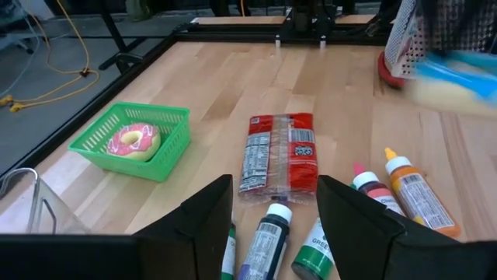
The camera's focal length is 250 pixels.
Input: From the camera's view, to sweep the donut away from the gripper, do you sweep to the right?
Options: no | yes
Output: no
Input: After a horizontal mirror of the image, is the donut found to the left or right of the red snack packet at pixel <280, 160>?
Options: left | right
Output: right
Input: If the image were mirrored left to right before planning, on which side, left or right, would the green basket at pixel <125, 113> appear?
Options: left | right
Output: right
